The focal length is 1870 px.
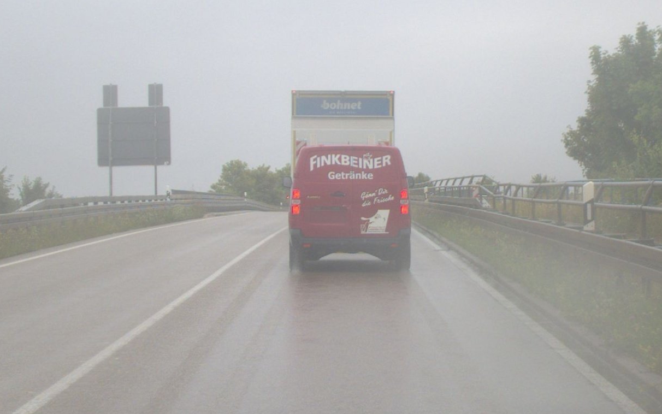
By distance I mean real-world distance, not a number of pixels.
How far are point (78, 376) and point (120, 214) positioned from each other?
124ft

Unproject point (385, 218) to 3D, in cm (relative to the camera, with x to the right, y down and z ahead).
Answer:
(79, 17, 2731)

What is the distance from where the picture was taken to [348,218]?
2732cm

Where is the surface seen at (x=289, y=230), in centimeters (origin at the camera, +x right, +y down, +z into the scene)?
(-61, 34, 2738)

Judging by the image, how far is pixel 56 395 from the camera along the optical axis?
1231cm

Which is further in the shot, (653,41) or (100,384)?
(653,41)

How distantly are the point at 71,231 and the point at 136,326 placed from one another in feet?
70.0

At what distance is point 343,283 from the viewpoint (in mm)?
24782

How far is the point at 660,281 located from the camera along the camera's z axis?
62.2ft

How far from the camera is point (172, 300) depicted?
21207mm

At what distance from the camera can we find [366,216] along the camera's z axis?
27294 mm

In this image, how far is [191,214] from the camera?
6443 centimetres

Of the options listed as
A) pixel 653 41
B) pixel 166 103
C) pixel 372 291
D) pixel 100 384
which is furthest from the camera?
pixel 166 103

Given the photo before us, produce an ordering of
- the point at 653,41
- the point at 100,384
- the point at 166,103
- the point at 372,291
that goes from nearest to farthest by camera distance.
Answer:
1. the point at 100,384
2. the point at 372,291
3. the point at 653,41
4. the point at 166,103

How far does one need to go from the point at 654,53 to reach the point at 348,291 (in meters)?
36.6

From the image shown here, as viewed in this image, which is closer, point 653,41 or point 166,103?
point 653,41

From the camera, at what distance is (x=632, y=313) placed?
53.6ft

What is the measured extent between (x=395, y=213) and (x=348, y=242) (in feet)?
2.69

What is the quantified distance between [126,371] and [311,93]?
104 ft

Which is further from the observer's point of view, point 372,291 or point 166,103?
point 166,103

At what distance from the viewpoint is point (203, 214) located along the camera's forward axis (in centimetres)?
6829

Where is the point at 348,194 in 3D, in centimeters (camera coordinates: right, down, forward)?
(26, -19, 2729)

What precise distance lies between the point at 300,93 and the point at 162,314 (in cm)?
2618
